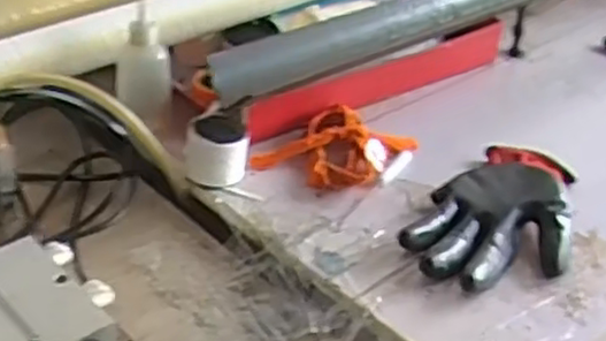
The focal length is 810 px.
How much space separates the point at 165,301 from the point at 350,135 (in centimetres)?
24.0

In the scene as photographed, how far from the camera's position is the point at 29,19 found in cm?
77.5

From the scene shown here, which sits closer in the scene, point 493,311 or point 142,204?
point 493,311

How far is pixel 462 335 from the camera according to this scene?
57.3 centimetres

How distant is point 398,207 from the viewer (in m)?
0.696

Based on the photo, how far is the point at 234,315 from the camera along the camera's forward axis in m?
0.600

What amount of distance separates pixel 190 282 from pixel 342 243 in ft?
0.405

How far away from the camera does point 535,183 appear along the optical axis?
2.254ft

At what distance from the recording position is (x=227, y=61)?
0.691m

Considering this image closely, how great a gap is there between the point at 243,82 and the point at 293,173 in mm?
91

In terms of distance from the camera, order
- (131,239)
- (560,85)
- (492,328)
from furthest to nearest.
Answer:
1. (560,85)
2. (131,239)
3. (492,328)

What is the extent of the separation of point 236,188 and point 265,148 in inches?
2.40

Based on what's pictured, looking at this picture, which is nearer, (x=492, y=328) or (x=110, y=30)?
(x=492, y=328)

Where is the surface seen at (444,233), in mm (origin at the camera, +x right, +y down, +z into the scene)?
(113, 50, 645)

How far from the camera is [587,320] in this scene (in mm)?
595

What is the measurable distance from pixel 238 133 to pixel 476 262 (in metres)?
0.230

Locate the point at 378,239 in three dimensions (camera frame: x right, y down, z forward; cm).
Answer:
(6.1, 5.5, 65.4)

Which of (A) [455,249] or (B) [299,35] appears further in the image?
(B) [299,35]

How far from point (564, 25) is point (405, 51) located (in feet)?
1.050

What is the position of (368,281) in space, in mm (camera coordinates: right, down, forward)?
(50, 84, 612)

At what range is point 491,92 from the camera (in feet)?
2.964

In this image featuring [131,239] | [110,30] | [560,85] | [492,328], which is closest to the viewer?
[492,328]

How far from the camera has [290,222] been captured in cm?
66.0
